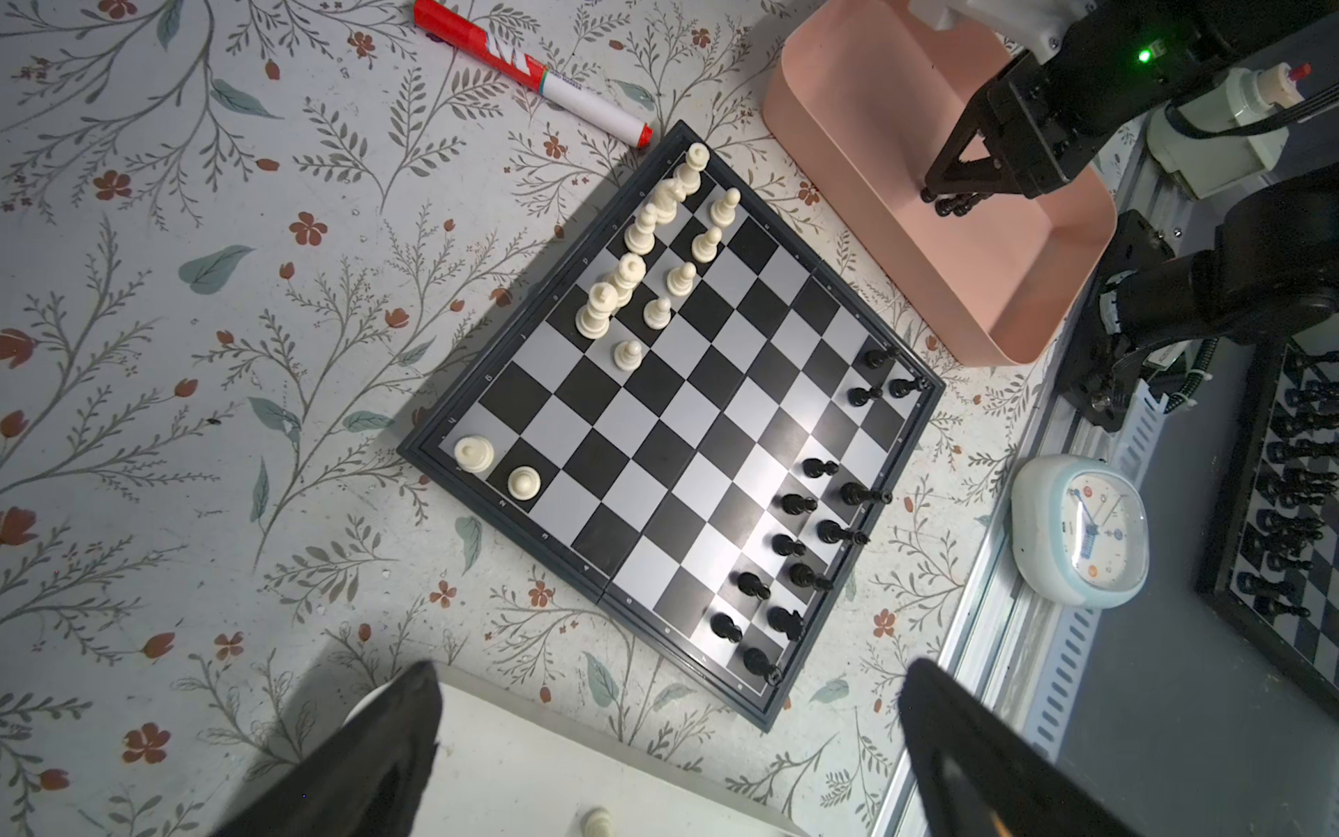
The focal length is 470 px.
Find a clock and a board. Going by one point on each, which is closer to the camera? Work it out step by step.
Clock: pixel (1081, 521), depth: about 34.6 cm
Board: pixel (667, 451), depth: about 27.1 cm
Compare the depths: 27.1 < 34.6
Closer to the camera: board
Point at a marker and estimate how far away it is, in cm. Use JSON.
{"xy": [499, 54], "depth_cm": 27.6}
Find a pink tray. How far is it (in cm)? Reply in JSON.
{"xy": [876, 79], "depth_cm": 37.2}
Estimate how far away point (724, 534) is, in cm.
27.6
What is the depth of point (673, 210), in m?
0.279
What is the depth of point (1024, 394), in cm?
38.7
